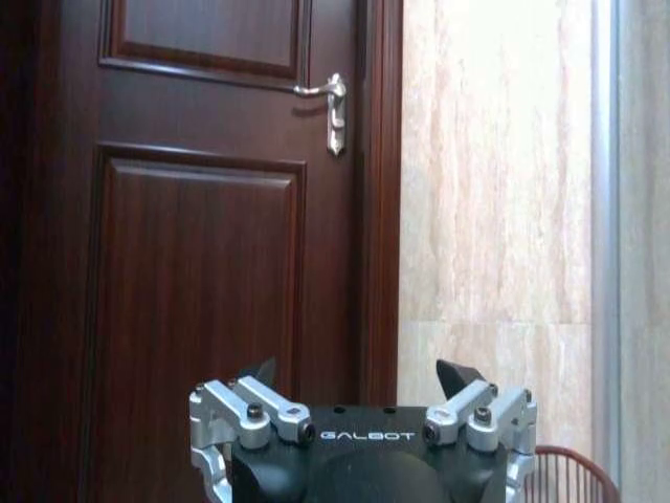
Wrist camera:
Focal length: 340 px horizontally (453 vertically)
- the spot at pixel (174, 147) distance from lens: 0.737 metres.
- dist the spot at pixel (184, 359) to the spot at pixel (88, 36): 0.554 metres.
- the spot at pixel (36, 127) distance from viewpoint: 0.687 metres.
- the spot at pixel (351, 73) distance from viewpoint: 0.819 metres.
